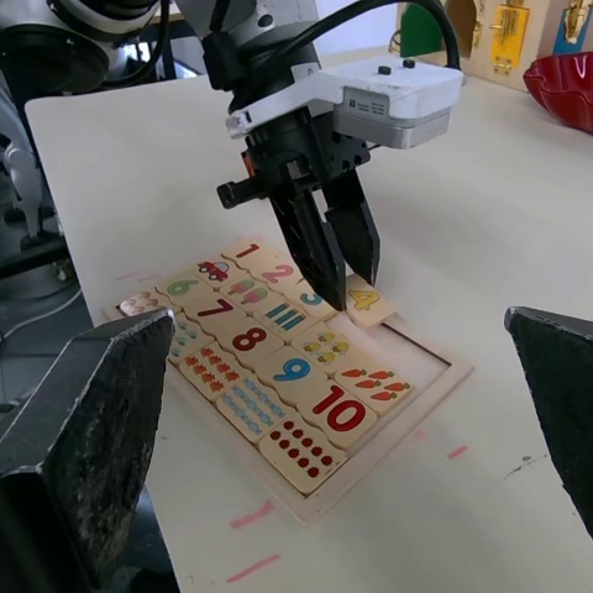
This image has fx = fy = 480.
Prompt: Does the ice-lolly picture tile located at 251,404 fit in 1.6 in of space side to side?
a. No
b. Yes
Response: b

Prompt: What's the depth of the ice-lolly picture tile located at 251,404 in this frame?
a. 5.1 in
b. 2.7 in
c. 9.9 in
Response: c

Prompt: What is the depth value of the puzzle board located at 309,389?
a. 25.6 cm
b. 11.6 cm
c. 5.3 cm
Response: a

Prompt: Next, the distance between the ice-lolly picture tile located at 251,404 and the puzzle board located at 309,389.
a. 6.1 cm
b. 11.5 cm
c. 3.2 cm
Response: c

